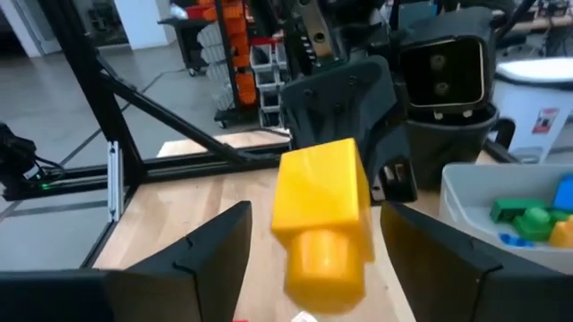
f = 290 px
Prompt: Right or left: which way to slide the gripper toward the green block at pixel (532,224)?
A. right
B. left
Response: A. right

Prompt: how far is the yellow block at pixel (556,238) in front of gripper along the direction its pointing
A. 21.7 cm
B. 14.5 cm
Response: A. 21.7 cm

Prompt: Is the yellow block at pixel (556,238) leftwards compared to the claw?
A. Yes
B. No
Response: B. No

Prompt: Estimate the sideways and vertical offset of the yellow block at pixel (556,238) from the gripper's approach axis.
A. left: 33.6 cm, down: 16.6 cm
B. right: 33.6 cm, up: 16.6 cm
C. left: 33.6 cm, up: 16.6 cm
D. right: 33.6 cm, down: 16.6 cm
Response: D. right: 33.6 cm, down: 16.6 cm

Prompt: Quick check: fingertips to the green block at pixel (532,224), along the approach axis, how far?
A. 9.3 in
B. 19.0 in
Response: A. 9.3 in

